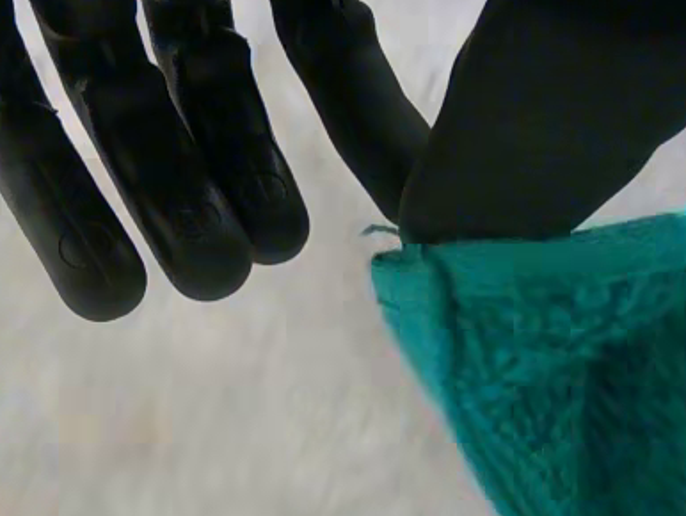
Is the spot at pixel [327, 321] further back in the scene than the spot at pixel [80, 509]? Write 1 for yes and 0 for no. 1
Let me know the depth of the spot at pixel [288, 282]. 27.0 inches
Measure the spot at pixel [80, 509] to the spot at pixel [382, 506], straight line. 10.9 inches
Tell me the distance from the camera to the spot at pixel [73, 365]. 24.5 inches
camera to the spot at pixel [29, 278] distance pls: 25.0 inches
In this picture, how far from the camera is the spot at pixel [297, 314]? 26.8 inches
